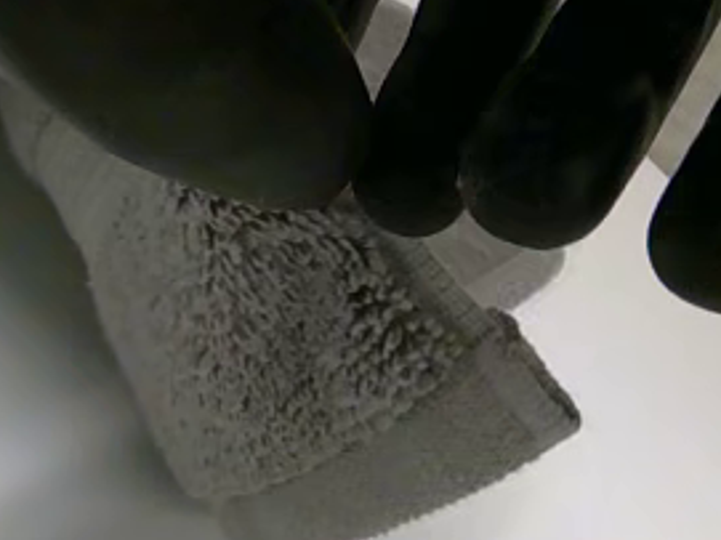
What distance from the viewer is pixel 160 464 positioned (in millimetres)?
266

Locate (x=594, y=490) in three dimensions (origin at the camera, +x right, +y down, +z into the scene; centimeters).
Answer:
(8.3, 7.8, 36.7)

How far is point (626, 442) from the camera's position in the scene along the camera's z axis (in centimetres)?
40.3

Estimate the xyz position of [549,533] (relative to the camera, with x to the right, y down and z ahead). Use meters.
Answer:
(0.061, 0.086, 0.335)

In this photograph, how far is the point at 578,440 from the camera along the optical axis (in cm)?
38.3

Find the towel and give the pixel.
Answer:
(320, 392)

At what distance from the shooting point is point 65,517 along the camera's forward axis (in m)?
0.240

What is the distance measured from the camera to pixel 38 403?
257 mm

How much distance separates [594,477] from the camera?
37.2cm

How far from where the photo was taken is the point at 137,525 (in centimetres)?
25.0

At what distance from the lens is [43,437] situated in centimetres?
25.2
